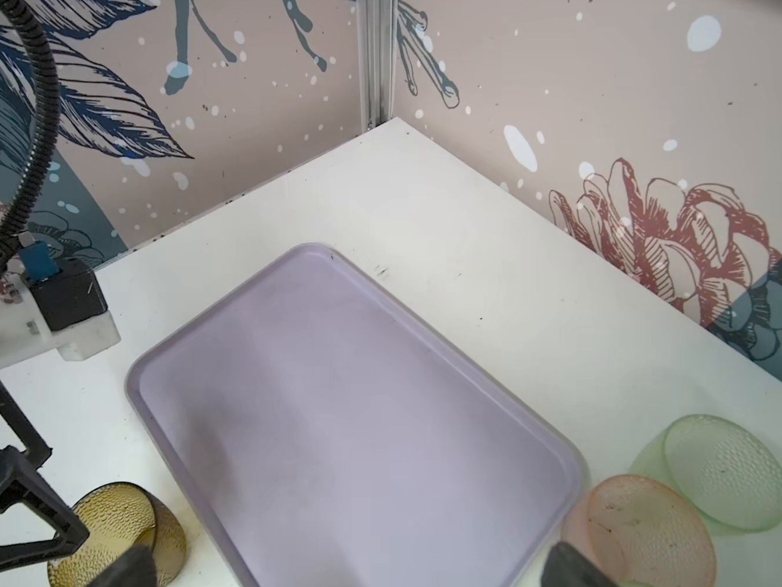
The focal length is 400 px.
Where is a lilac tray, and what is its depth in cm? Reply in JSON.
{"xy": [377, 483], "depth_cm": 34.7}
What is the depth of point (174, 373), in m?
0.418
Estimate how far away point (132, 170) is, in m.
0.530
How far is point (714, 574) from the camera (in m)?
0.233
